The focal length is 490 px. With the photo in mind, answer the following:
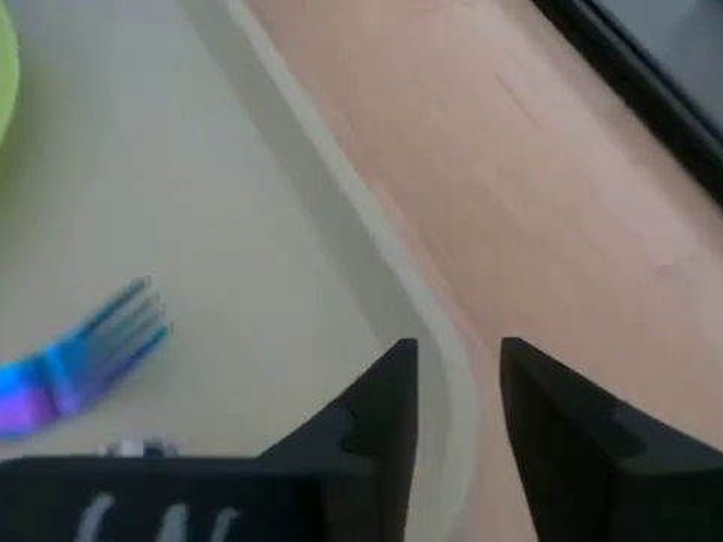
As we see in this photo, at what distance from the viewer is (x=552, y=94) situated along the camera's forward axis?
25.1 cm

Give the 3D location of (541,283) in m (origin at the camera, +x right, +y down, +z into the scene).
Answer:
(0.070, 0.005, 0.182)

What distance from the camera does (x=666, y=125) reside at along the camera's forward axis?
0.770 ft

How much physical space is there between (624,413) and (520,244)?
134 millimetres

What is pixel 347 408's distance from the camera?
71mm

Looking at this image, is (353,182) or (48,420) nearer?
(48,420)

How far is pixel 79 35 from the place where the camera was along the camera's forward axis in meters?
0.229

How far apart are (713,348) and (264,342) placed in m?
0.167

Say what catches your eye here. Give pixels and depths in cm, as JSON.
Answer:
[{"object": "fork", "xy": [54, 369], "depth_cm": 14.6}]

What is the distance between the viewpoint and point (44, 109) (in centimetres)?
20.6

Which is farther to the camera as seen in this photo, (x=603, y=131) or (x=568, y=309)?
(x=603, y=131)

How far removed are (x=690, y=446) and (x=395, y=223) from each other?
0.142 meters

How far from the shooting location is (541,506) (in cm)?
7.7

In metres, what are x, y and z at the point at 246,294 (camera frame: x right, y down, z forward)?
(-0.038, 0.008, 0.165)

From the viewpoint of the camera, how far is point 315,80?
0.234m

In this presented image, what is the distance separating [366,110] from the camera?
229mm

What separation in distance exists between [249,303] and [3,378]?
6.7 cm
